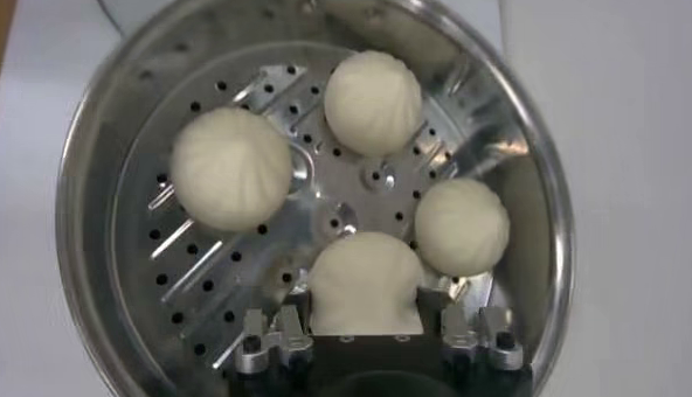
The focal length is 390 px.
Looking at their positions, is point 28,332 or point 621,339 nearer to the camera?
point 28,332

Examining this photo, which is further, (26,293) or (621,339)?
(621,339)

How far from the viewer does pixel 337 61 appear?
30.7 cm

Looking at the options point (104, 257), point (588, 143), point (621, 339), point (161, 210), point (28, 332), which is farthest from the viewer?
point (588, 143)

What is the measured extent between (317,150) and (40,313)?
284 millimetres

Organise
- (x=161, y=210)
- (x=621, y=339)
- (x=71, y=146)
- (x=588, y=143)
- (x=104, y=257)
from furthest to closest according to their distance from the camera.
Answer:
(x=588, y=143), (x=621, y=339), (x=161, y=210), (x=104, y=257), (x=71, y=146)

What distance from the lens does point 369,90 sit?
0.861ft

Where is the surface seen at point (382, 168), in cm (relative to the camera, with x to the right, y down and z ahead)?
(2.8, -2.3, 29.7)

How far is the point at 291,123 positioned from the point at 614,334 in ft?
1.31

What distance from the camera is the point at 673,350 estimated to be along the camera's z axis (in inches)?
15.29

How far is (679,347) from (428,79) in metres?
0.39

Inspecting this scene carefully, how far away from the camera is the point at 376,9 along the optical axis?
10.59 inches

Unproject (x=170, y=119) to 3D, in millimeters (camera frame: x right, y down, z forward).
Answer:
(-117, -52, 257)

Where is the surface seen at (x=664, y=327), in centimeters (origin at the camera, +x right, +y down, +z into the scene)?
(33.3, 13.5, 39.2)

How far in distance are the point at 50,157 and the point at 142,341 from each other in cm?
25.0

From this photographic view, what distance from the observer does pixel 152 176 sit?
0.808 ft

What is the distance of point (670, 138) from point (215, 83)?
47.7 centimetres

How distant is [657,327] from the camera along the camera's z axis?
0.39 metres

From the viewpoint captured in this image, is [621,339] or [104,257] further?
[621,339]

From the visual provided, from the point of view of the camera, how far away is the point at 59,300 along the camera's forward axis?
1.107ft

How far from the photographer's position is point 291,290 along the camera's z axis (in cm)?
25.6

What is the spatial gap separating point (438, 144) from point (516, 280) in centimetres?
12.1

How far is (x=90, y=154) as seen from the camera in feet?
0.59
